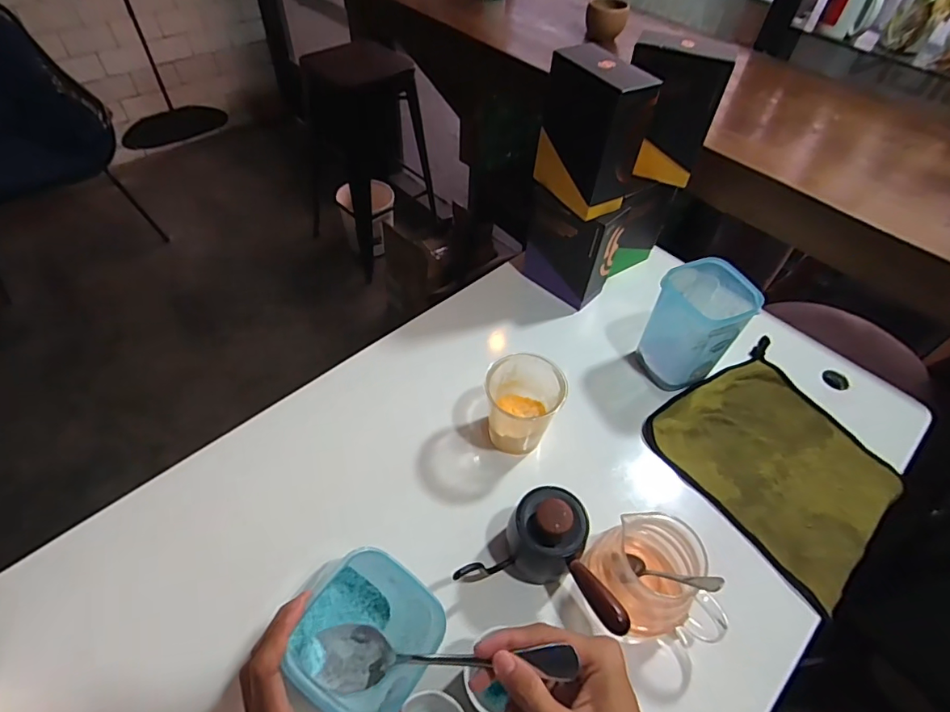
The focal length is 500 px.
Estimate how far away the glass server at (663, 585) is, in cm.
48.1
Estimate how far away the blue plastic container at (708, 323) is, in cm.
65.4
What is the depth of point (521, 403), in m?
0.55
